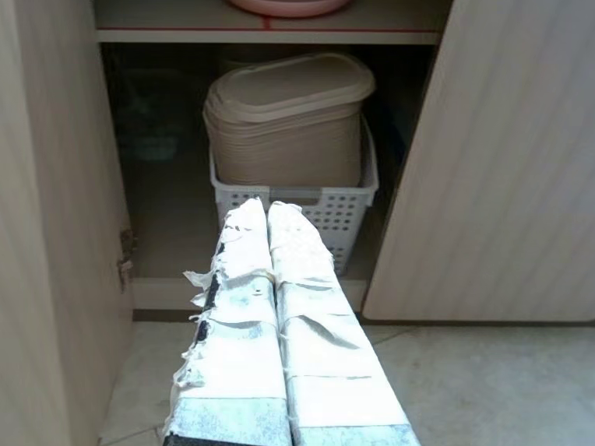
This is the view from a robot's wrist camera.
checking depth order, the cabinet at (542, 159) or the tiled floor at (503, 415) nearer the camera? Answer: The cabinet.
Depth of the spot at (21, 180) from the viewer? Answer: 40.9 cm.
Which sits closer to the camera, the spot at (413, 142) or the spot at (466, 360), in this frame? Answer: The spot at (413, 142).
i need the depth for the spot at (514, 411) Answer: 84.1 cm.
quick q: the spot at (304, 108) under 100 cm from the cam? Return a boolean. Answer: True
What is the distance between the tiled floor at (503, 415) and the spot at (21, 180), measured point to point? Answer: 78.4 cm.
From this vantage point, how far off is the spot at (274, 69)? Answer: 77.5 cm.
